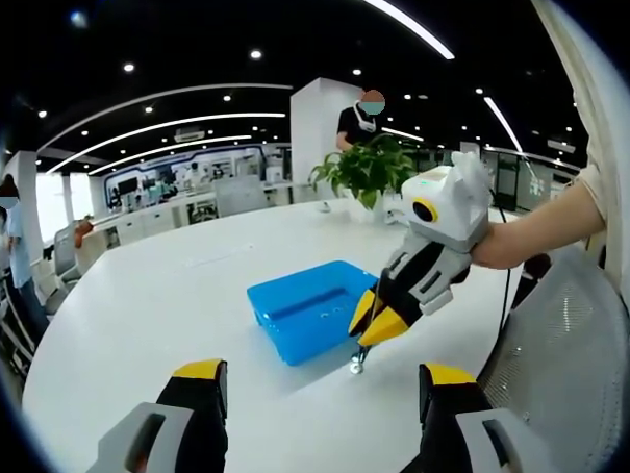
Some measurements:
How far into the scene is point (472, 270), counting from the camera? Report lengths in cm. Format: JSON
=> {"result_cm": 40.3}
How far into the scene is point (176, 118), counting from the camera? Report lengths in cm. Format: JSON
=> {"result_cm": 333.8}
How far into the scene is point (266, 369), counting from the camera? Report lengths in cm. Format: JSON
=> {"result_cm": 21.4}
